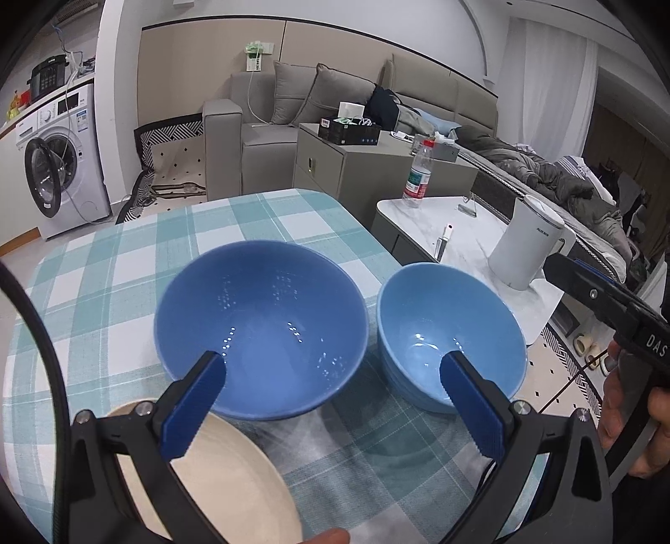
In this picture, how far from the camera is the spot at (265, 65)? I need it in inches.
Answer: About 50.6in.
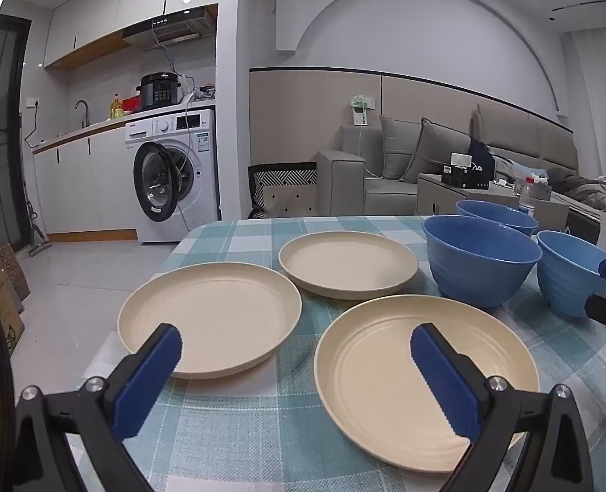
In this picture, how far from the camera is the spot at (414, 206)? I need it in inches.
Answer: About 56.2in.
